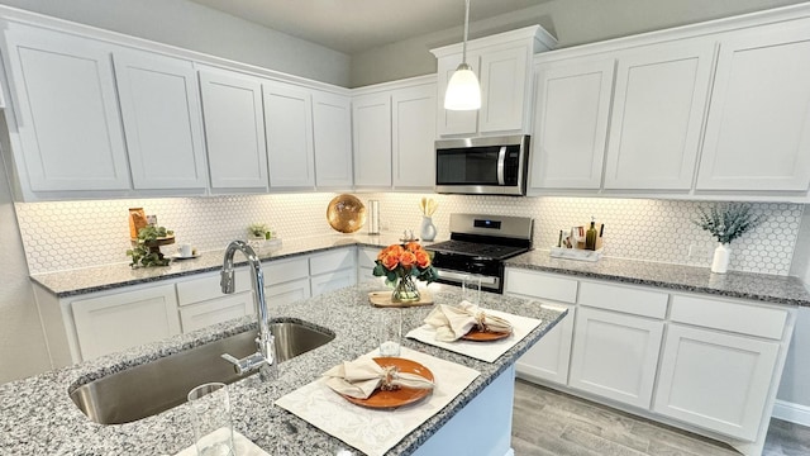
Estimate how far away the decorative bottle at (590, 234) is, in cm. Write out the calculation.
Opposite edges: (593, 219), (590, 250)
Physical size ≈ 23.1 cm
Size in pixels = sqrt((593 - 590)^2 + (250 - 219)^2) = 31 px
Focal length ≈ 350 px
Distance from the camera = focal length * physical size / size in pixels = 350 * 23.1 / 31 = 260.8 cm
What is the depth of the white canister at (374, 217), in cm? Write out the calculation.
Opposite edges: (373, 199), (374, 235)
Physical size ≈ 39.8 cm
Size in pixels = sqrt((374 - 373)^2 + (235 - 199)^2) = 36 px
Distance from the camera = focal length * physical size / size in pixels = 350 * 39.8 / 36 = 386.9 cm
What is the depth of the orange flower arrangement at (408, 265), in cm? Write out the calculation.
Opposite edges: (372, 273), (435, 270)
Physical size ≈ 27.3 cm
Size in pixels = sqrt((435 - 372)^2 + (273 - 270)^2) = 63 px
Distance from the camera = focal length * physical size / size in pixels = 350 * 27.3 / 63 = 151.7 cm
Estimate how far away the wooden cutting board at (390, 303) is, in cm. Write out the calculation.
Opposite edges: (368, 299), (432, 299)
Physical size ≈ 30.3 cm
Size in pixels = 432 - 368 = 64 px
Distance from the camera = focal length * physical size / size in pixels = 350 * 30.3 / 64 = 165.7 cm
